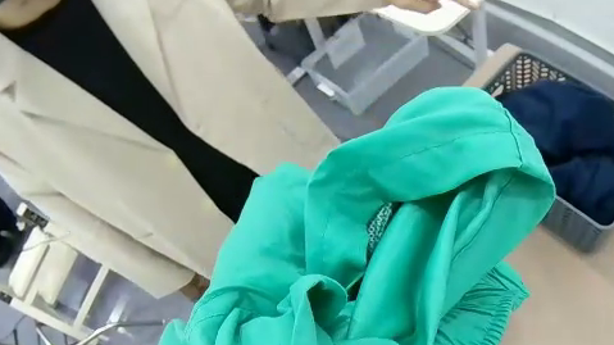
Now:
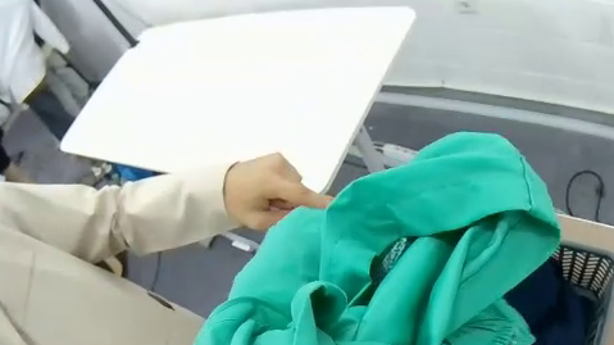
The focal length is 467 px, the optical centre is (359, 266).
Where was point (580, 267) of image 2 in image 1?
out of view
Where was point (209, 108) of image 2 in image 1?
out of view
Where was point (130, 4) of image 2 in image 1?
out of view
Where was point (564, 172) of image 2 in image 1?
out of view
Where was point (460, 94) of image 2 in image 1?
[565, 34]
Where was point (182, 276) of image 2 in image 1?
hidden
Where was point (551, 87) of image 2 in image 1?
out of view
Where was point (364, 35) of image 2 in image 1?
out of view
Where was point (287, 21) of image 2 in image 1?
out of view
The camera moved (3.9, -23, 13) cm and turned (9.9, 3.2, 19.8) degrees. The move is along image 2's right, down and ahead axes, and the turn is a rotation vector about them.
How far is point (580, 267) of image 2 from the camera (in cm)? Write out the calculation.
In image 1: out of view, so can't triangulate
Depth ≈ 59.4 cm
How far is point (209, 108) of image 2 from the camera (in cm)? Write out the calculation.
In image 1: out of view, so can't triangulate
Depth ≈ 113.1 cm
